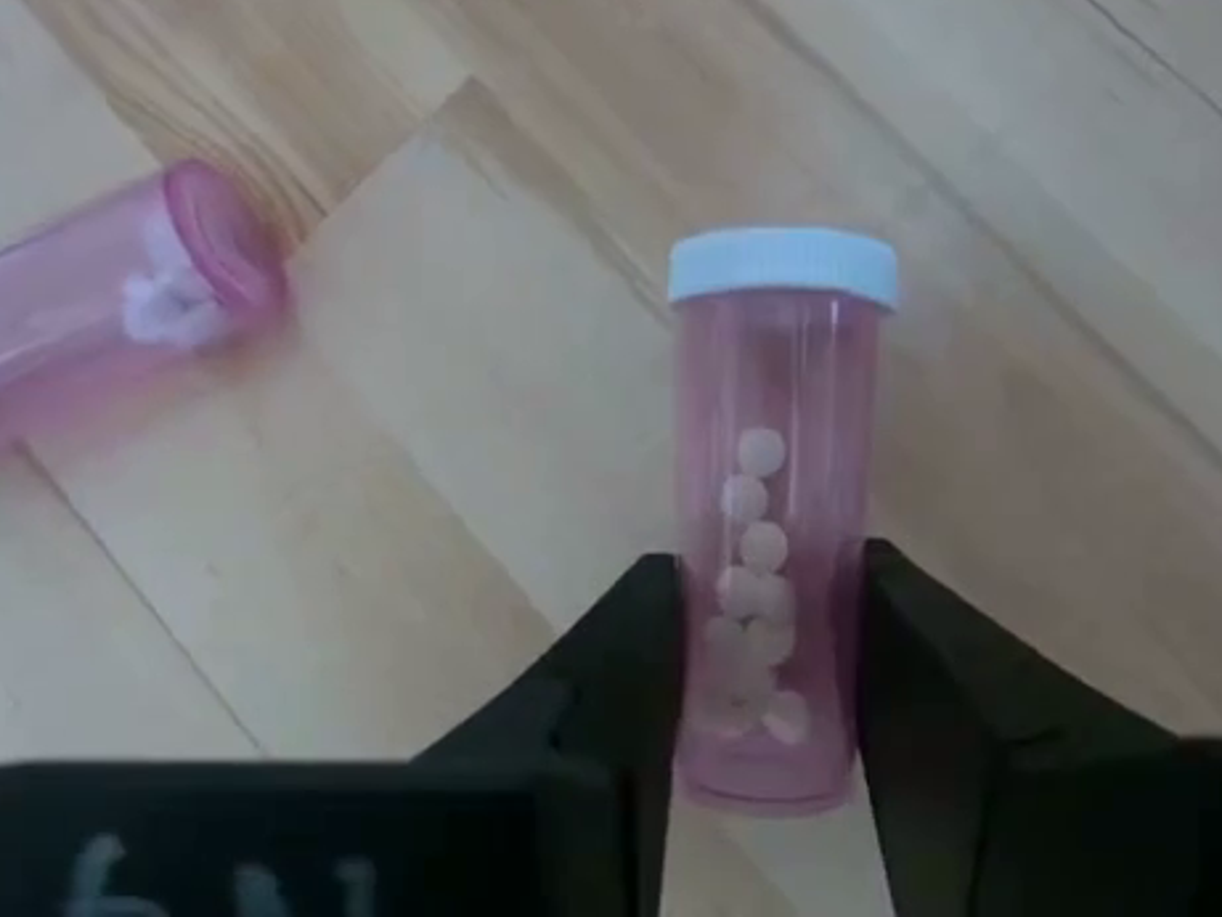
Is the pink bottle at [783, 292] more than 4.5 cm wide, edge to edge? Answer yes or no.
No.

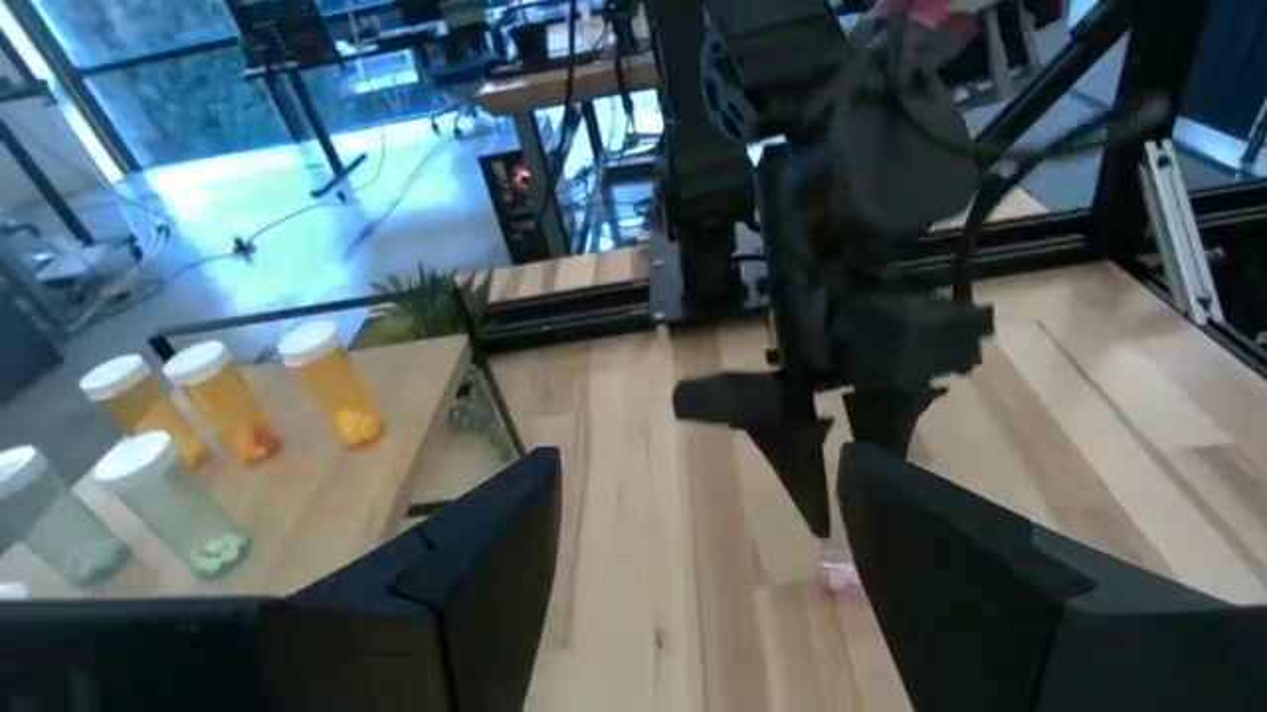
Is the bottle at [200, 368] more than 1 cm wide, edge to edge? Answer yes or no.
Yes.

